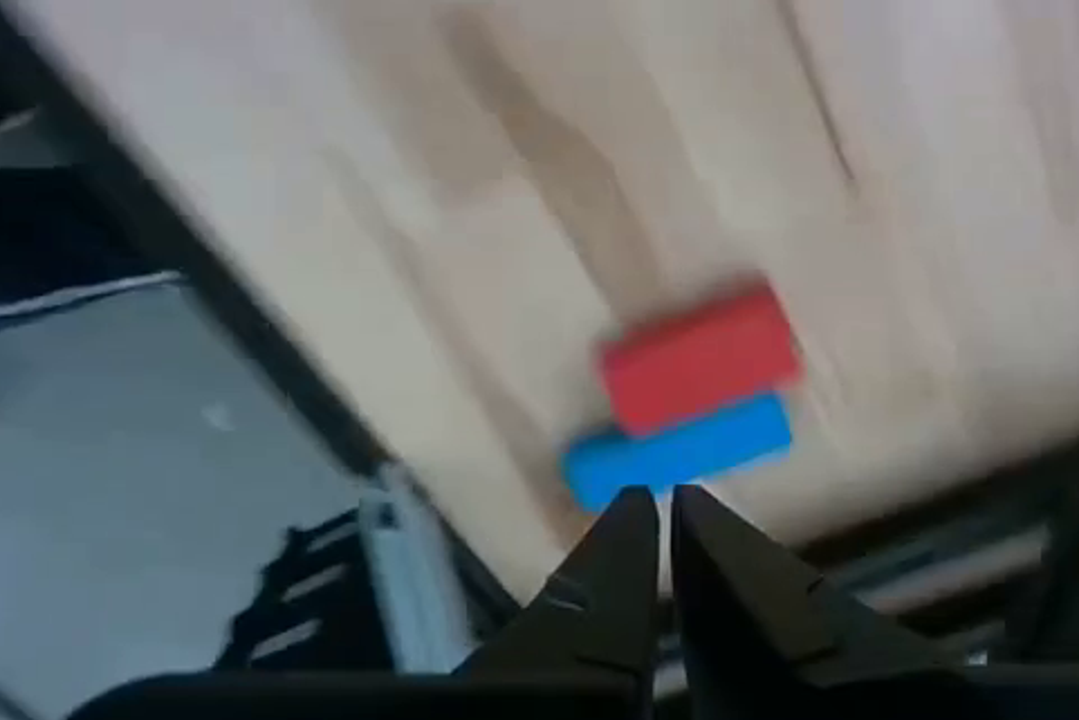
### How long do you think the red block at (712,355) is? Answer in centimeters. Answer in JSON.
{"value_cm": 5.8}

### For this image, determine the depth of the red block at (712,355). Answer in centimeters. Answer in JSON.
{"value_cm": 22.6}

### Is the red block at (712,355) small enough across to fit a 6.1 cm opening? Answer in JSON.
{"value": true}

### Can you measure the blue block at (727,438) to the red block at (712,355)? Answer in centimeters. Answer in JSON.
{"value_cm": 3.1}

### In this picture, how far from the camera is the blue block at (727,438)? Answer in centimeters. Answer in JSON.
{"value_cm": 24.1}

